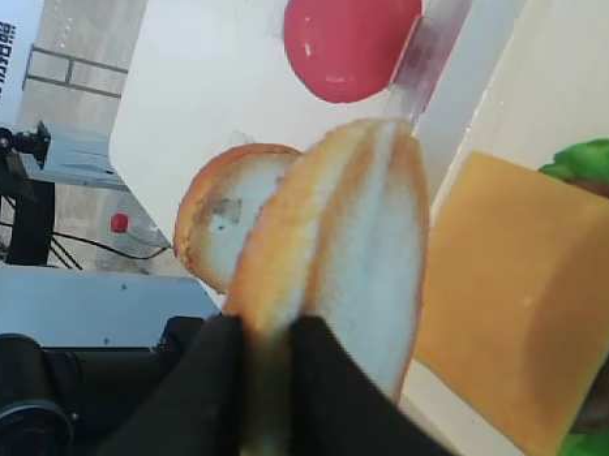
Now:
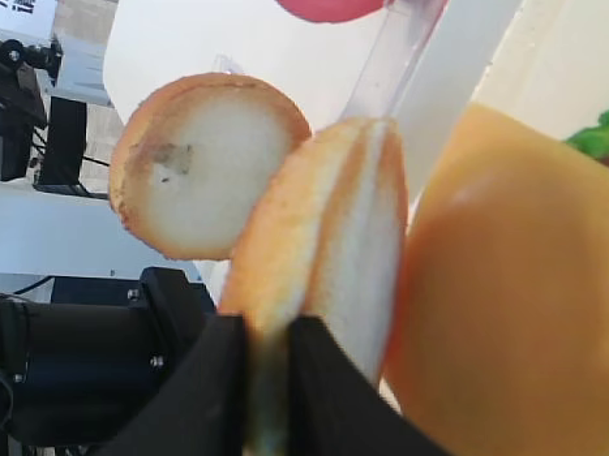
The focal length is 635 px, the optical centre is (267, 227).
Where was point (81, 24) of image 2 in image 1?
[44, 110]
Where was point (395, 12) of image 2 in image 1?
[395, 92]
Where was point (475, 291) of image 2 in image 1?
[486, 276]
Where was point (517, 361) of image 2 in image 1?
[520, 317]
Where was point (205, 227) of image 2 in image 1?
hidden
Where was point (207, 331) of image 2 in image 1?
on the gripper
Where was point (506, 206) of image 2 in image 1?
[501, 217]
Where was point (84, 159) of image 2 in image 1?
[52, 240]
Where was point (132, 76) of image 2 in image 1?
[142, 153]
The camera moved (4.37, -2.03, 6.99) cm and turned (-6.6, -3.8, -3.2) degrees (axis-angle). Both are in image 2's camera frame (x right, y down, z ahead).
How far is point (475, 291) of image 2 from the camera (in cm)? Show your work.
In image 1: (486, 276)
Lens distortion: small
Without the rotation = (486, 276) rotated by (6.6, 3.8, 3.2) degrees = (532, 217)
Shift in y = 217 − 291 = -74 px
Pixels from centre = 217 − 227 = -10 px
Depth = (focal length × move down − pixels from centre × move ahead) / shift = (635 × (-2.03) − (-10) × 6.99) / (-74) = (-1289.05 − (-69.9)) / (-74) = -1219.15 / (-74) = 16.5 cm
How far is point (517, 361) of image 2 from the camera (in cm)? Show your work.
In image 1: (520, 317)
Lens distortion: small
Without the rotation = (520, 317) rotated by (6.6, 3.8, 3.2) degrees = (564, 260)
Shift in y = 260 − 361 = -101 px
Pixels from centre = 260 − 227 = 33 px
Depth = (focal length × move down − pixels from centre × move ahead) / shift = (635 × (-2.03) − 33 × 6.99) / (-101) = (-1289.05 − 230.67) / (-101) = -1519.72 / (-101) = 15.0 cm
